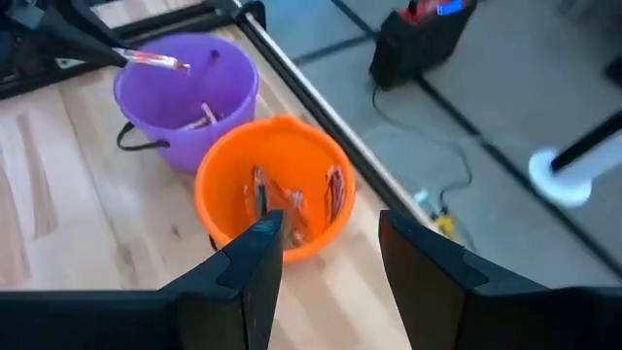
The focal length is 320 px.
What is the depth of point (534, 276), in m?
1.29
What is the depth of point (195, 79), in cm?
49.2
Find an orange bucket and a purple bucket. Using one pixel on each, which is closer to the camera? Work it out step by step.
Orange bucket: pixel (277, 144), depth ≈ 39.3 cm
Purple bucket: pixel (160, 95), depth ≈ 47.3 cm
Depths: 39.3 < 47.3
Answer: orange bucket
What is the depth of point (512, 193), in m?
1.49
